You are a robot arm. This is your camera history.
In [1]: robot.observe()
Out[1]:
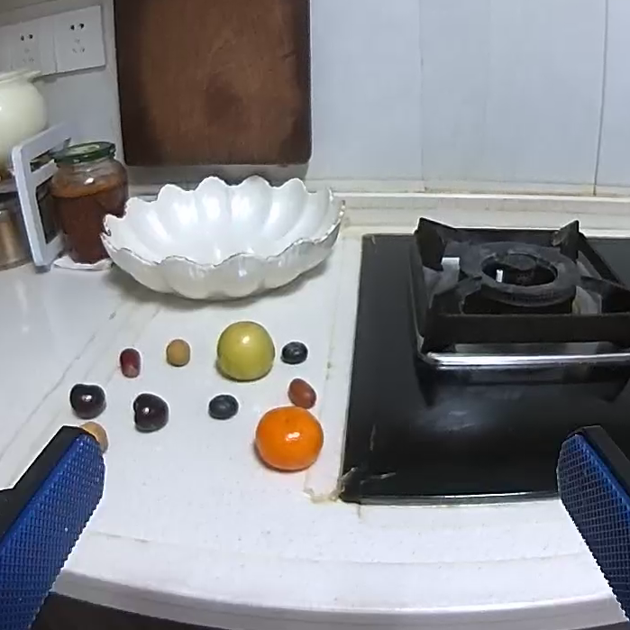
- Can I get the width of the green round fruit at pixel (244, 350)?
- 4.8 cm.
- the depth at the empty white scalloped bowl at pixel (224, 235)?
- 72.2 cm.
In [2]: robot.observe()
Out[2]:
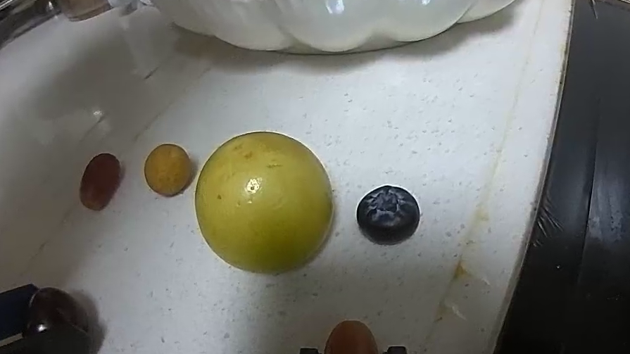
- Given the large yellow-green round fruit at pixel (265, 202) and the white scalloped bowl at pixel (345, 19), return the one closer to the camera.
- The large yellow-green round fruit.
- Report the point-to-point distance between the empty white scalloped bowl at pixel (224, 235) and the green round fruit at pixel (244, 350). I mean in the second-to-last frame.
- 31.2 cm.
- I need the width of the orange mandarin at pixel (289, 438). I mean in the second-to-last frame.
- 4.5 cm.
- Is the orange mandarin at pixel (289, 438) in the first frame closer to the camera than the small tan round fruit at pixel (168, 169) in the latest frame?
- Nope.
